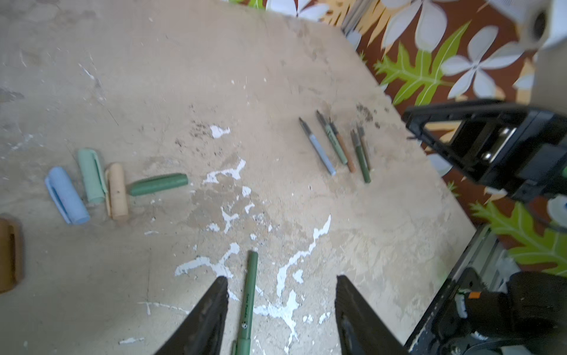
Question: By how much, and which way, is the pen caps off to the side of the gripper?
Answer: left: 0.170 m

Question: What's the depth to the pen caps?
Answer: around 0.207 m

